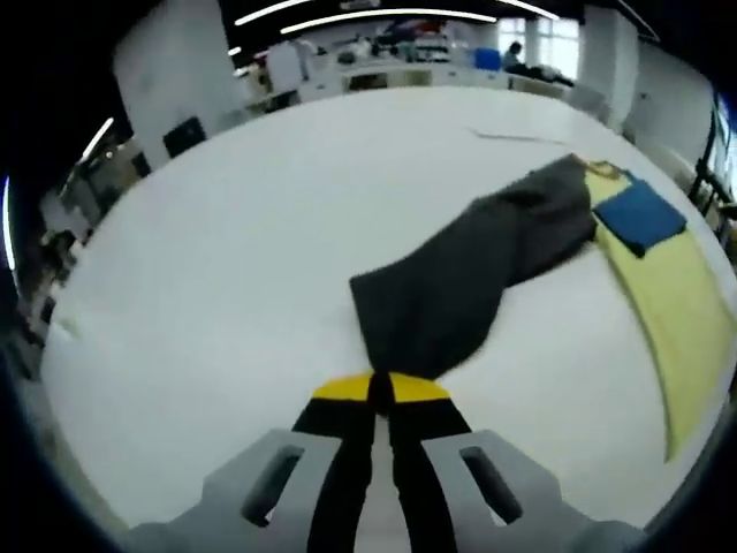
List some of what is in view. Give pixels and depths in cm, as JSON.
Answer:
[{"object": "dark sleeve", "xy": [472, 277], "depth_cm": 15.2}]

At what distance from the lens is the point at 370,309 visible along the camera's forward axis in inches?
5.61

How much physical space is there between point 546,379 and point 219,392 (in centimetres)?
22.0

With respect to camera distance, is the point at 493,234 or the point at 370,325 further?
the point at 493,234

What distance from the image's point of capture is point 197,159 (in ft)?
1.930

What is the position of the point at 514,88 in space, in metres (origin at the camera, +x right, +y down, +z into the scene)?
(1.808, -2.409, 2.177)

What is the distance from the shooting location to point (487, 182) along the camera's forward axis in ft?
0.819

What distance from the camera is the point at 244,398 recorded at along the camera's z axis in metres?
0.131

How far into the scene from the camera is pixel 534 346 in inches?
5.09

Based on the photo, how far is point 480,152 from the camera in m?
0.303

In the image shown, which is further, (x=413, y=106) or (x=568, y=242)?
(x=413, y=106)

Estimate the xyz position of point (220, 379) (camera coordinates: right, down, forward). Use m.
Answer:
(-0.115, 0.080, 0.140)

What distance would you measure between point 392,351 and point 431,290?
46 millimetres

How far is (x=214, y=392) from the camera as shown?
0.438 ft

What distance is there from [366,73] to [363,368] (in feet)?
7.602

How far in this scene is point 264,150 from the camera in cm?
43.7

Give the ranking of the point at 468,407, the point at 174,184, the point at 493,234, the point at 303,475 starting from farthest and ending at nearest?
the point at 174,184 > the point at 493,234 > the point at 468,407 > the point at 303,475
